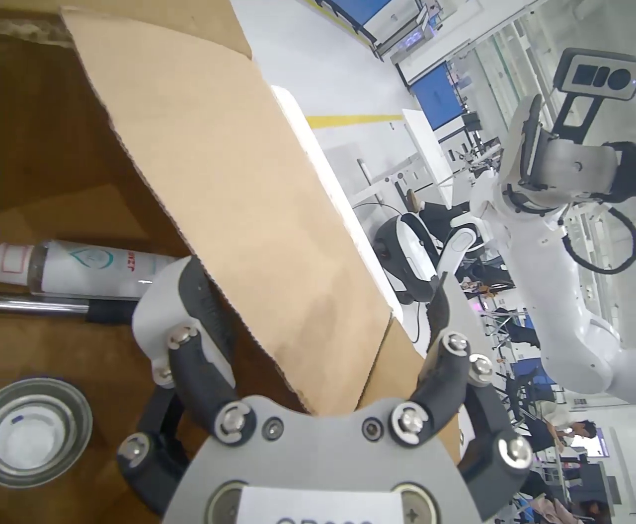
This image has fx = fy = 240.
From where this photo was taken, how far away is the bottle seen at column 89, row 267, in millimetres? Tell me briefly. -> About 161 mm.
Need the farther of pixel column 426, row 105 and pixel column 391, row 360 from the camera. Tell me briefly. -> Pixel column 426, row 105 is further.
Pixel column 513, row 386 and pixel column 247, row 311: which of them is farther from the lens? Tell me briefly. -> Pixel column 513, row 386, by depth.
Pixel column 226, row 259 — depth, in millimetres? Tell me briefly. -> That's 107 mm.
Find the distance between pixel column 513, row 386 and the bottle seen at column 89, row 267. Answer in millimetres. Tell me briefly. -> Estimated: 4544 mm.
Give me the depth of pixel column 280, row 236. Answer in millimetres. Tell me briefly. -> 139 mm from the camera.
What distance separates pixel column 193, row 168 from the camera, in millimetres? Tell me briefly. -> Maybe 108 mm.
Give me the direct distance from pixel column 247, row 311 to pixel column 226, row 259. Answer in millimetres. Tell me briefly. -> About 26 mm apart.
